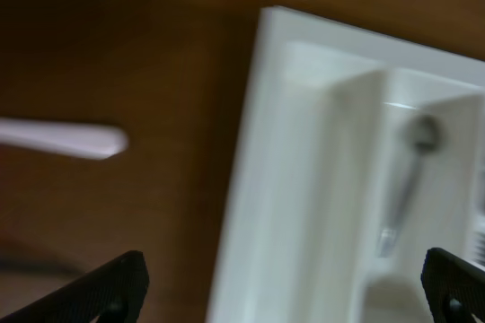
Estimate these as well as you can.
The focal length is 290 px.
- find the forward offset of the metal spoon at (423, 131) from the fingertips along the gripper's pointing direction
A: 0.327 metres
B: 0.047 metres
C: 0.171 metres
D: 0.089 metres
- C
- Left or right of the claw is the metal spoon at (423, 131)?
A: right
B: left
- A
